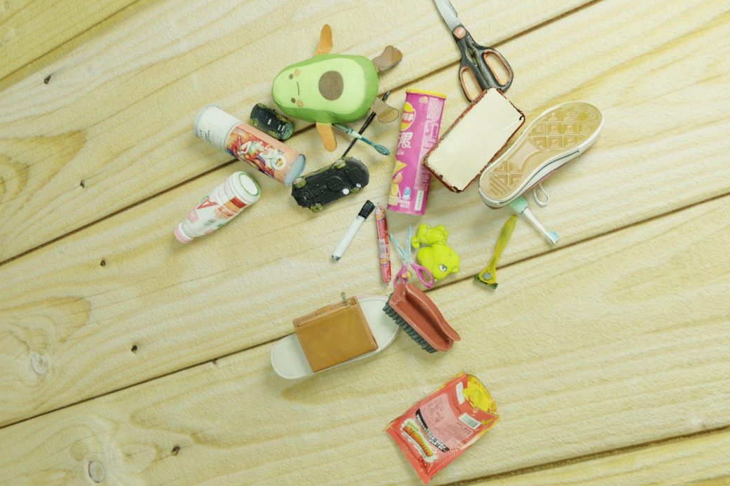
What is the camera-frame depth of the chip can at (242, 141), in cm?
121.2
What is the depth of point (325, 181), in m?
1.157
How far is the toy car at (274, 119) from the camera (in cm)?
121.0
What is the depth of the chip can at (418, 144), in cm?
111.2
